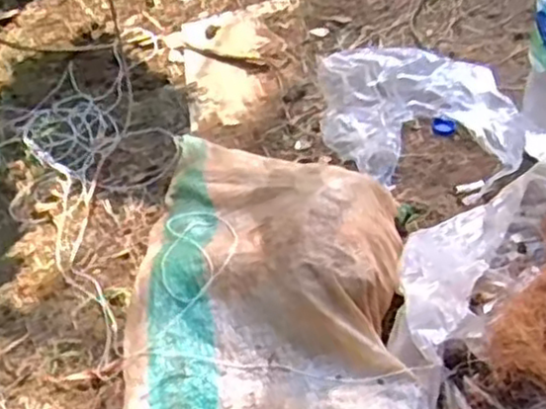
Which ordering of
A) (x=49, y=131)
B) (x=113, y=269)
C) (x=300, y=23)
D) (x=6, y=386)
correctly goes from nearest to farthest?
(x=6, y=386), (x=113, y=269), (x=49, y=131), (x=300, y=23)

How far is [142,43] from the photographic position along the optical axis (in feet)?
3.789

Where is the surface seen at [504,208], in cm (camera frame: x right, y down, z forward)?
(27.4, 0.5, 84.2)

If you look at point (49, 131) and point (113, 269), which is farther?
point (49, 131)

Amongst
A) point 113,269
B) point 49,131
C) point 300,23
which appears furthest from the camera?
point 300,23

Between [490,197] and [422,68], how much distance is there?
0.185 meters

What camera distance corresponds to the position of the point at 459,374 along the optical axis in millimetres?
732

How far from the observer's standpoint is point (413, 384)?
2.210 ft

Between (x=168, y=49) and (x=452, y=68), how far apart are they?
44.8cm

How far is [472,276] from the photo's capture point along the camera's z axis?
0.789 meters

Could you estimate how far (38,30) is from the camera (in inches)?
48.01

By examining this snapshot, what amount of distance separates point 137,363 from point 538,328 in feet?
1.270

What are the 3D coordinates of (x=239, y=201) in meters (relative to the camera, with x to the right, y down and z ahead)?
(-0.036, -0.004, 0.810)

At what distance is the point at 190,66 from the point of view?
110.8cm

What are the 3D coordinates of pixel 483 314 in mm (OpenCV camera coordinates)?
(227, 119, 764)

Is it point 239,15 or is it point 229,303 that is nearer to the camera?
point 229,303

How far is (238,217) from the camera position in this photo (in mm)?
799

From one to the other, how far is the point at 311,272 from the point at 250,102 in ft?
1.359

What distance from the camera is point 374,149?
913 mm

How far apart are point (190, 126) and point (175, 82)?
98 millimetres

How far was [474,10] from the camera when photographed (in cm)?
113.4

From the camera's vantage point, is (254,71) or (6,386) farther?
(254,71)

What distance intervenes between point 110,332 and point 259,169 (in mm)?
245
